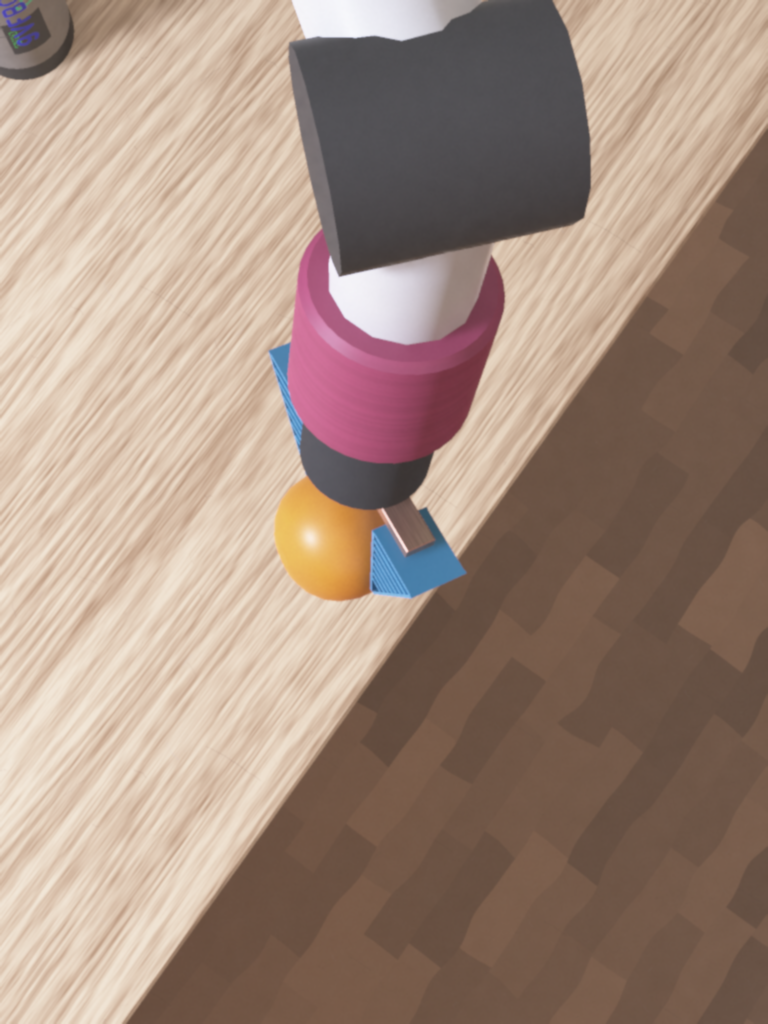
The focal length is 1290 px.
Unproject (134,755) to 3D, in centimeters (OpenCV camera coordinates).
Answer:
(-14.3, 13.9, 73.7)

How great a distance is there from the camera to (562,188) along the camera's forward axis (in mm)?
362

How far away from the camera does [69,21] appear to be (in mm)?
778

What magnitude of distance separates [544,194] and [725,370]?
1.41 meters

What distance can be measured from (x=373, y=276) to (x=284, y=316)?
0.38 metres

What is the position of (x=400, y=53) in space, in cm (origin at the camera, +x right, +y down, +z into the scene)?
(0.4, -12.5, 35.0)

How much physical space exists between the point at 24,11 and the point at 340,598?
384mm

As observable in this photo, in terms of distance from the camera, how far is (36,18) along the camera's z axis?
0.73m

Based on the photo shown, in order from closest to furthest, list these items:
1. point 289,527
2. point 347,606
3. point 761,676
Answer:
point 289,527 < point 347,606 < point 761,676

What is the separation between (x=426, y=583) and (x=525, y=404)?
0.882 ft

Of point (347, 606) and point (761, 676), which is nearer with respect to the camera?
point (347, 606)

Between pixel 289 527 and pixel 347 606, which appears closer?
pixel 289 527

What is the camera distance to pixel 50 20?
0.75 meters

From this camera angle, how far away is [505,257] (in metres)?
0.78

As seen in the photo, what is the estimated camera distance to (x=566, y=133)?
0.35 m

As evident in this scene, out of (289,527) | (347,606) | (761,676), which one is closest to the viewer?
(289,527)

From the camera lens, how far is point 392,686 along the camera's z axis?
5.375 ft

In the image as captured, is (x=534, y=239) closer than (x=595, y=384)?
Yes

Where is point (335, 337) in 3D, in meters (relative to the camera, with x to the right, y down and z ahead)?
(-0.016, -0.058, 0.429)

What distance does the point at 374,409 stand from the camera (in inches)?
17.69

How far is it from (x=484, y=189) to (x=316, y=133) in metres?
0.05

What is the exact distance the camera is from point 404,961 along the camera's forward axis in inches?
62.79

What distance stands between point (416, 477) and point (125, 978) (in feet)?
1.22
